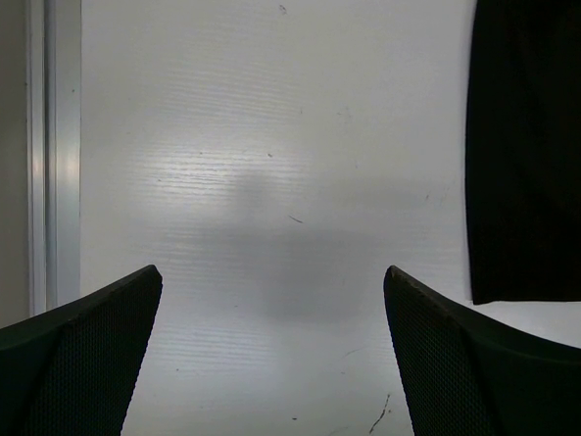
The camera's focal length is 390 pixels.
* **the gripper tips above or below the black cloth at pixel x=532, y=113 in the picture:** below
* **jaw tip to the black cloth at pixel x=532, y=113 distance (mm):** 309
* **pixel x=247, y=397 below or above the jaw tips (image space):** below
